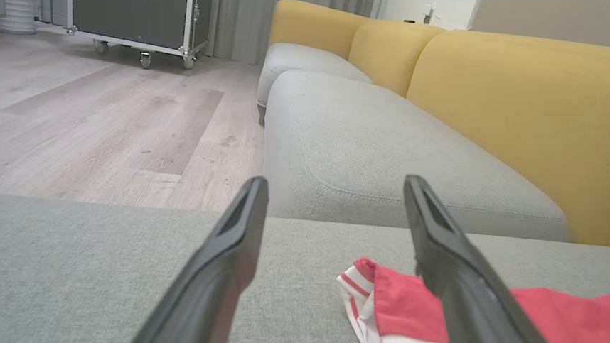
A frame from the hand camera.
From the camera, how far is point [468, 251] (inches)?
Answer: 3 inches.
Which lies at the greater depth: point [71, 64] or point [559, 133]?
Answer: Point [71, 64].
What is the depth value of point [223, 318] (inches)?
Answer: 3 inches.
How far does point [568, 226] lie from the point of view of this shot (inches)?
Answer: 26 inches.
